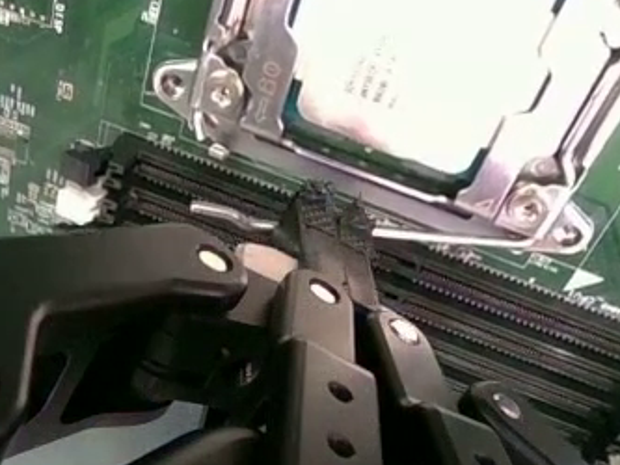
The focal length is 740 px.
Q: Depth to the cpu cover seen at 235,45, please.
(A) 242 millimetres (B) 98 millimetres (C) 380 millimetres (D) 154 millimetres
A: D
Q: Depth to the thin silver locking lever seen at 460,235, please.
(A) 371 millimetres (B) 252 millimetres (C) 545 millimetres (D) 171 millimetres
A: D
Q: Depth to pixel 134,13, please.
(A) 161 millimetres (B) 336 millimetres (C) 233 millimetres
A: A
Q: Depth to pixel 326,164, please.
(A) 262 millimetres (B) 165 millimetres (C) 104 millimetres
A: B
Q: Depth to pixel 559,168, please.
(A) 294 millimetres (B) 157 millimetres
A: B
Q: Depth to pixel 222,134, please.
(A) 94 millimetres (B) 168 millimetres
A: B
Q: Let me know the depth of pixel 21,53.
(A) 171 millimetres (B) 95 millimetres
A: A
Q: How far away from the viewer does pixel 553,34 sit?
(A) 454 millimetres (B) 254 millimetres (C) 142 millimetres (D) 812 millimetres
A: C
